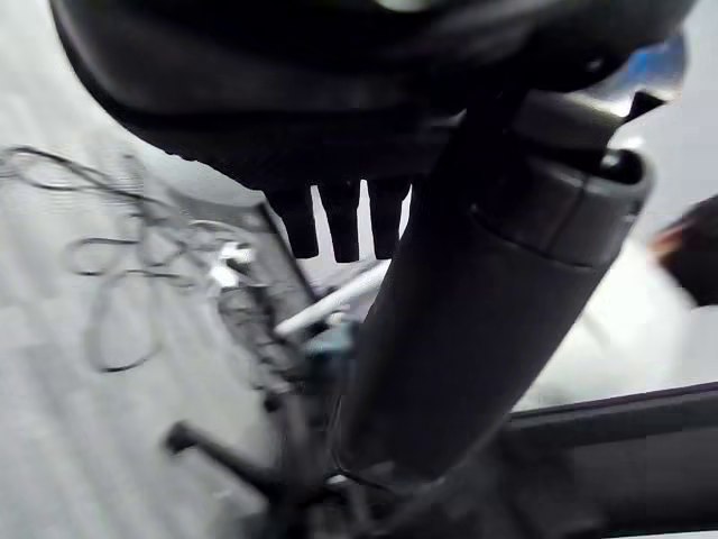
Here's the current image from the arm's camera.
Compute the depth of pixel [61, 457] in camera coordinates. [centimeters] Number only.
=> 54.9
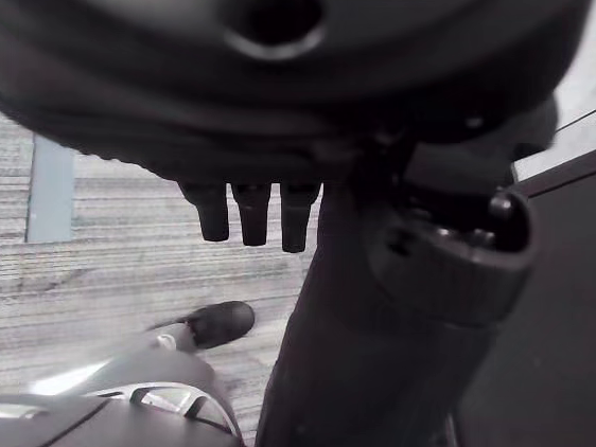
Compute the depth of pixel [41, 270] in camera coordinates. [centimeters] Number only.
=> 49.0
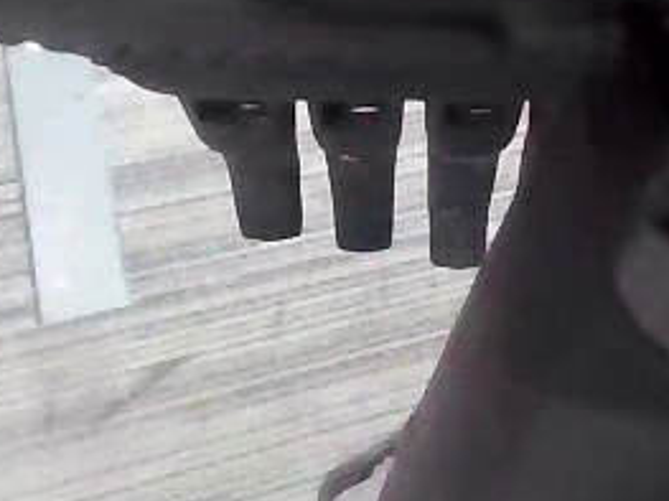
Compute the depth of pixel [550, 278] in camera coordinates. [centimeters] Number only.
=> 6.7
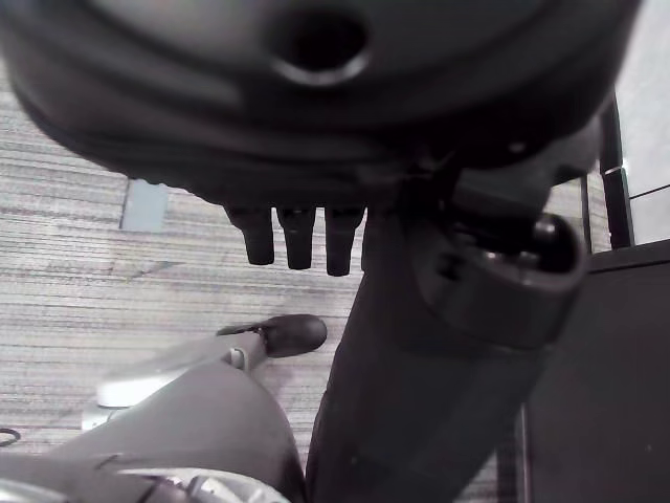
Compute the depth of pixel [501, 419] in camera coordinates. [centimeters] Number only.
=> 6.5
